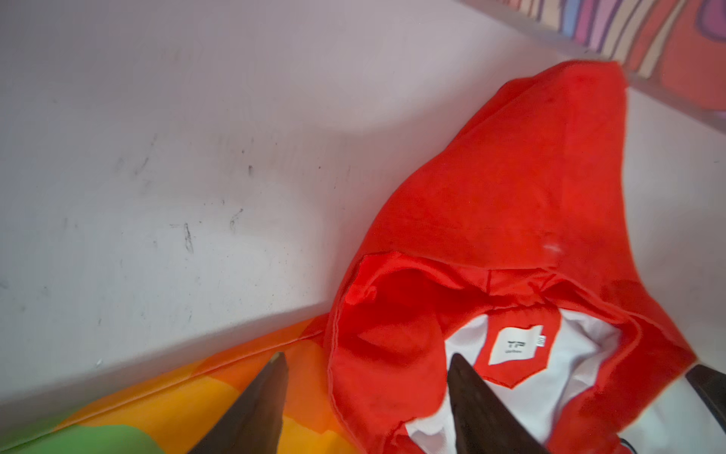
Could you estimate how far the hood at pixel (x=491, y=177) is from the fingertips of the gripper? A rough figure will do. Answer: 127 mm
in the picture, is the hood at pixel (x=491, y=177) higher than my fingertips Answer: yes
